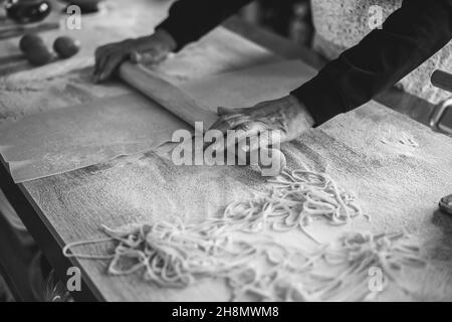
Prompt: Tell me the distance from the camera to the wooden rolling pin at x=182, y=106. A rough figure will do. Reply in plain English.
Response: About 1.3 m.

